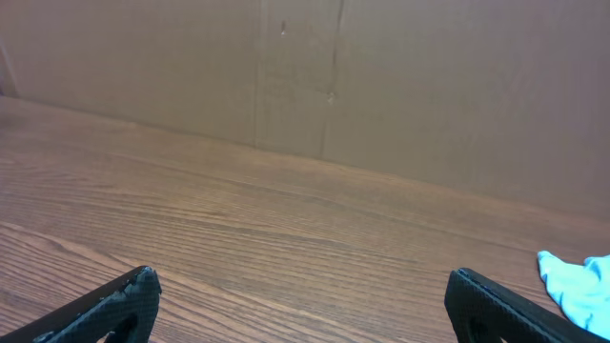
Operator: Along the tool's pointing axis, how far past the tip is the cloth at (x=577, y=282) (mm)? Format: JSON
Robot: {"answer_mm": 213}
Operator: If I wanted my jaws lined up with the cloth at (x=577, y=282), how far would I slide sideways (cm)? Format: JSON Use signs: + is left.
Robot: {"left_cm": -33.2}
